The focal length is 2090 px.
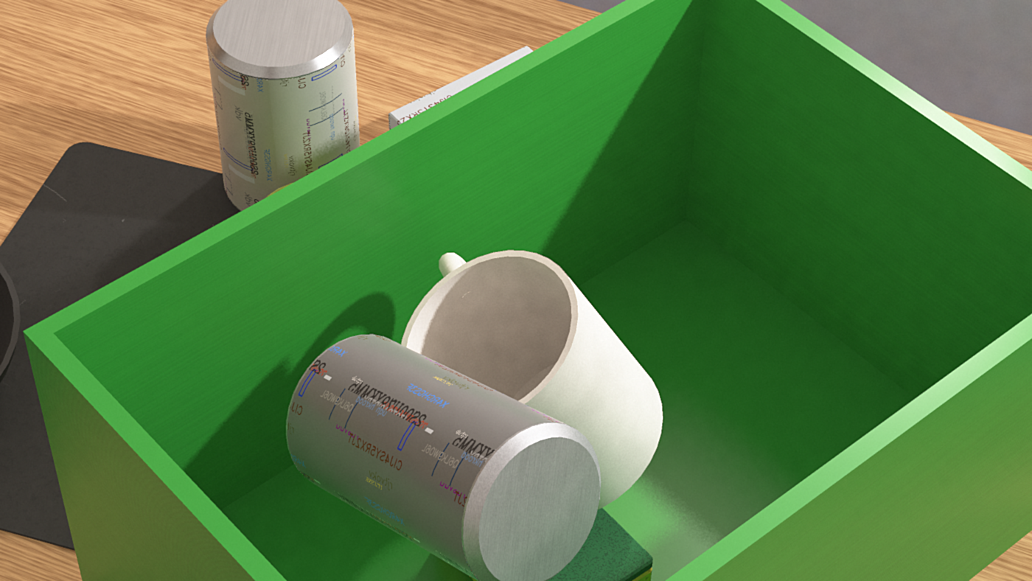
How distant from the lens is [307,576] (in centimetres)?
95.2

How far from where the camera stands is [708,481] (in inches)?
39.08

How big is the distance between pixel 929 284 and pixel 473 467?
31.7 cm

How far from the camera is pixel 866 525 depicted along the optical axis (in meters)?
0.83

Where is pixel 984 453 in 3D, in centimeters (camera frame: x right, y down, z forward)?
(19.6, 6.8, 87.4)

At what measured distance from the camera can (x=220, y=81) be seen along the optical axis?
1.05 meters

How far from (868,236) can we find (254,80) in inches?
12.16

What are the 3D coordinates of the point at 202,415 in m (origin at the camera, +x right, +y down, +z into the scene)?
(-0.139, 0.055, 0.926)

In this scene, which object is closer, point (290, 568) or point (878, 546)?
point (878, 546)

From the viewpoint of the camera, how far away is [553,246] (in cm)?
104.1

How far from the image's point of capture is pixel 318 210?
2.942ft

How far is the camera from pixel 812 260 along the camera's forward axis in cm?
104.2

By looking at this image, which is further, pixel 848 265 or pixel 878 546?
pixel 848 265

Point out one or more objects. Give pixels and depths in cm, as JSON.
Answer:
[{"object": "can", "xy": [281, 91], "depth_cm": 103.6}]

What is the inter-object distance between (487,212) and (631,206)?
0.364ft

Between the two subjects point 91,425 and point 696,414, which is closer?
point 91,425

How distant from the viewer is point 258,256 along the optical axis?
887 mm

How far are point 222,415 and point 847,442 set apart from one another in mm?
301
